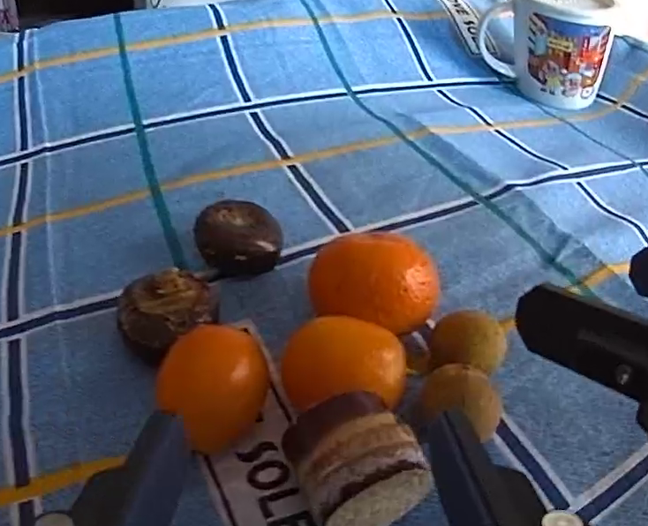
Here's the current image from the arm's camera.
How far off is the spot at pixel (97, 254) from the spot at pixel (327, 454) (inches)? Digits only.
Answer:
6.2
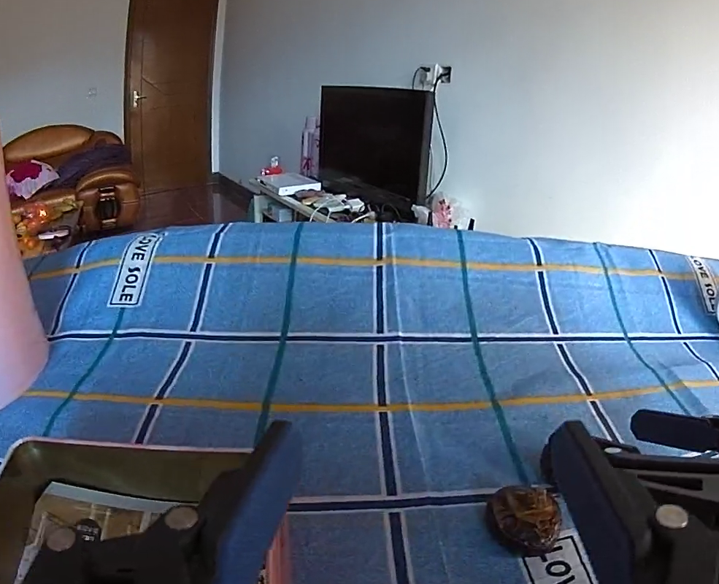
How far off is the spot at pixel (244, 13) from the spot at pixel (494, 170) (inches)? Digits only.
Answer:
119.2
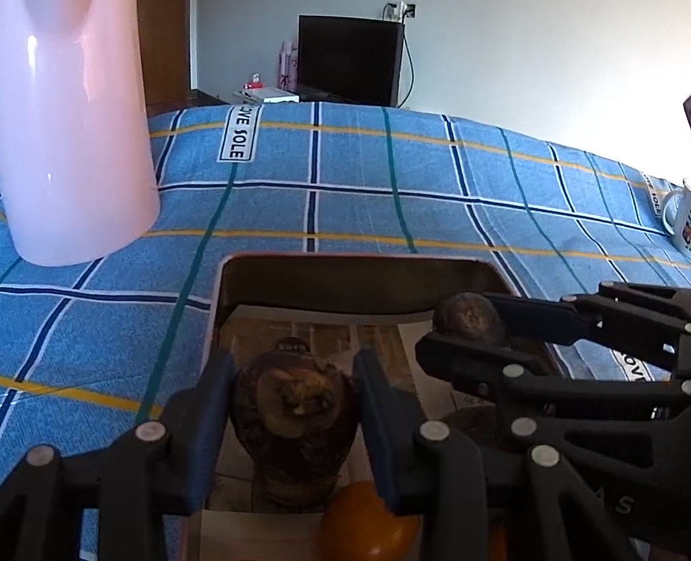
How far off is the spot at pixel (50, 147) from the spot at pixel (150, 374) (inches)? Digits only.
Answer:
6.4
